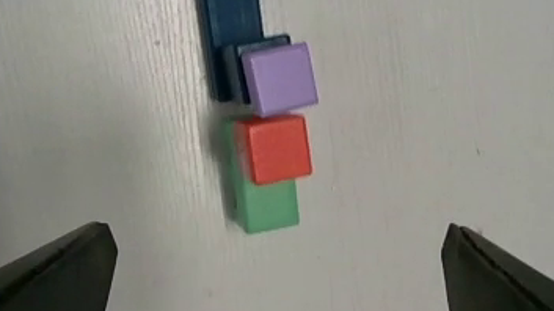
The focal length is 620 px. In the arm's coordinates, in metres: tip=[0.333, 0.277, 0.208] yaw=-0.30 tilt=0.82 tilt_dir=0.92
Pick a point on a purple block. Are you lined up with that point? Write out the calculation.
Purple block: at (280, 71)
Spot straight below the gripper: (167, 157)
Error right in the picture: about 0.044 m
Error up in the picture: about 0.045 m
Picture right, in the arm's axes = (cos(yaw), sin(yaw)) = (cos(-0.30), sin(-0.30)) = (0.955, -0.296)
Picture up, in the arm's axes = (-sin(yaw), cos(yaw)) = (0.296, 0.955)
Move = error right * picture right + error up * picture up = 0.044 * (0.955, -0.296) + 0.045 * (0.296, 0.955) = (0.055, 0.030) m
Target = tip + move = (0.333, 0.277) + (0.055, 0.030) = (0.388, 0.307) m
Distance to move = sqrt(0.055^2 + 0.030^2) = 0.063 m
Lined up (within 0.02 m)? 0.063 >= 0.02, so no
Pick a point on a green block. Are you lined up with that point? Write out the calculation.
Green block: at (266, 208)
Spot straight below the gripper: (167, 157)
Error right in the picture: about 0.046 m
Error up in the picture: about -0.024 m
Picture right, in the arm's axes = (cos(yaw), sin(yaw)) = (cos(-0.30), sin(-0.30)) = (0.955, -0.296)
Picture up, in the arm's axes = (-sin(yaw), cos(yaw)) = (0.296, 0.955)
Move = error right * picture right + error up * picture up = 0.046 * (0.955, -0.296) + (-0.024) * (0.296, 0.955) = (0.037, -0.037) m
Target = tip + move = (0.333, 0.277) + (0.037, -0.037) = (0.370, 0.240) m
Distance to move = sqrt(0.037^2 + (-0.037)^2) = 0.052 m
Lined up (within 0.02 m)? 0.052 >= 0.02, so no
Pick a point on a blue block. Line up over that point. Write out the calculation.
Blue block: at (231, 52)
Spot straight below the gripper: (167, 157)
Error right in the picture: about 0.026 m
Error up in the picture: about 0.054 m
Picture right, in the arm's axes = (cos(yaw), sin(yaw)) = (cos(-0.30), sin(-0.30)) = (0.955, -0.296)
Picture up, in the arm's axes = (-sin(yaw), cos(yaw)) = (0.296, 0.955)
Move = error right * picture right + error up * picture up = 0.026 * (0.955, -0.296) + 0.054 * (0.296, 0.955) = (0.041, 0.044) m
Target = tip + move = (0.333, 0.277) + (0.041, 0.044) = (0.374, 0.321) m
Distance to move = sqrt(0.041^2 + 0.044^2) = 0.060 m
Lined up already (within 0.02 m)? 0.060 >= 0.02, so no
